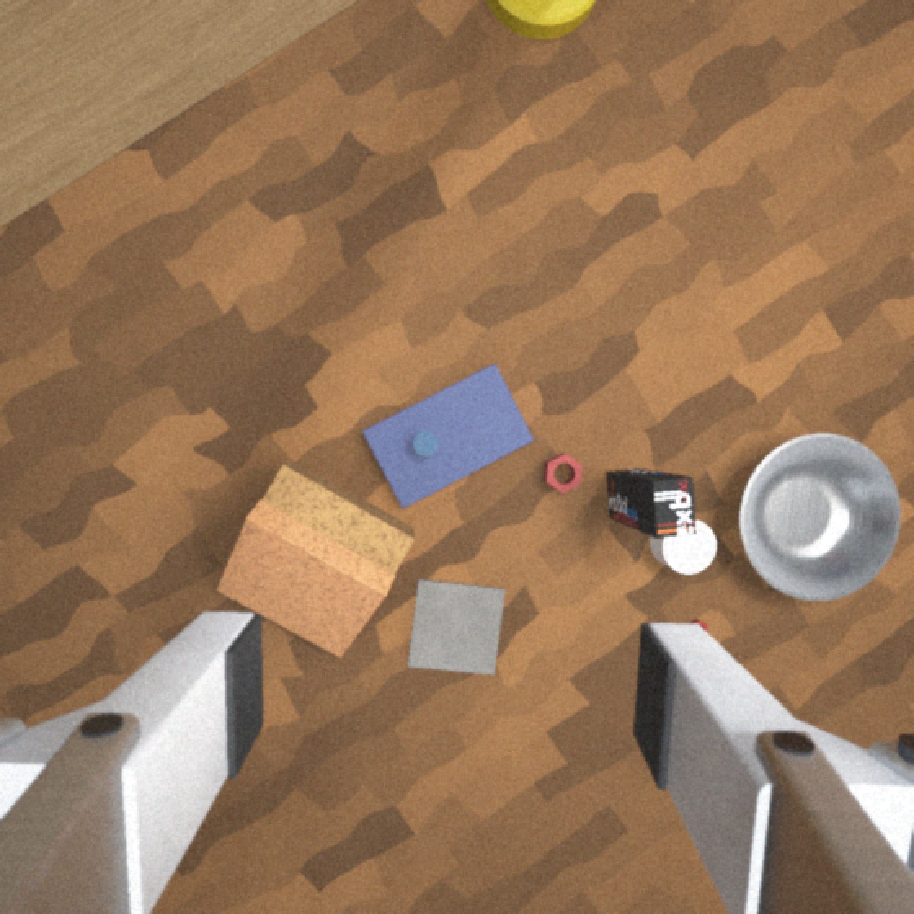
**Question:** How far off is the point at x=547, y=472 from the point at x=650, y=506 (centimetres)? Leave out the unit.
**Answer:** 9.2

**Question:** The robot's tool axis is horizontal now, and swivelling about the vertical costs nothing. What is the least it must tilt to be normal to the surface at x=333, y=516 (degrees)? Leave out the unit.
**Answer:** 90

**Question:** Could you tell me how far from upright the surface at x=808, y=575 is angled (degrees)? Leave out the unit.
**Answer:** 44

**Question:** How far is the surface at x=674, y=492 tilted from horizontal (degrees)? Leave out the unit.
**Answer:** 0

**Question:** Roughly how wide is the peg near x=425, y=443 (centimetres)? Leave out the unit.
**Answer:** 1.8

